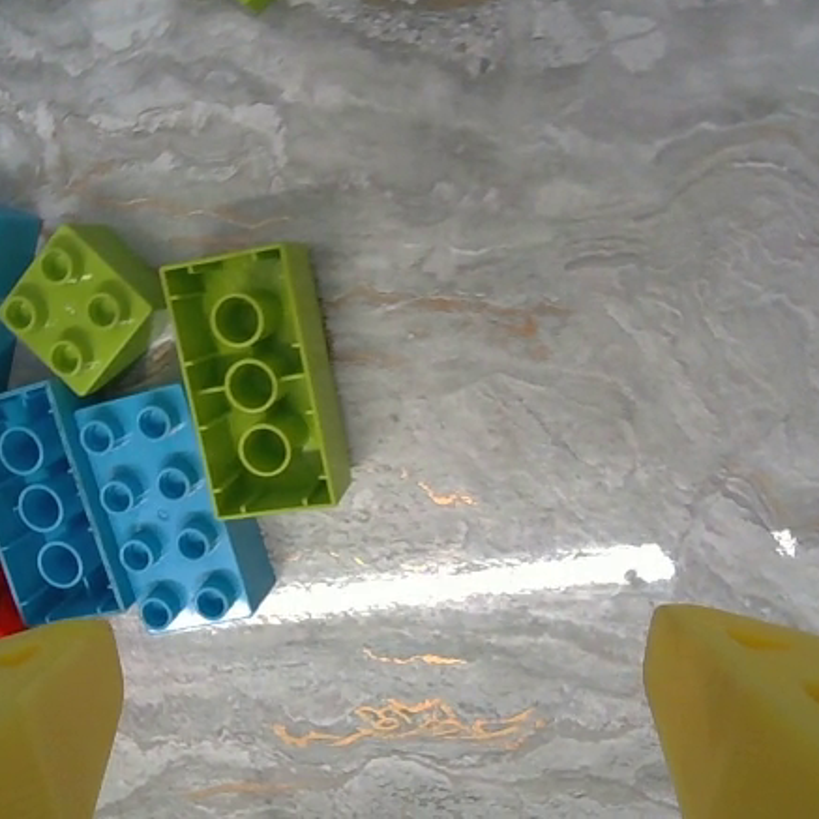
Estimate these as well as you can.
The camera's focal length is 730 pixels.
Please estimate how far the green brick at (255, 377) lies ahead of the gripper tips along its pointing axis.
9.5 centimeters.
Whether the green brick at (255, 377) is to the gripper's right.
No.
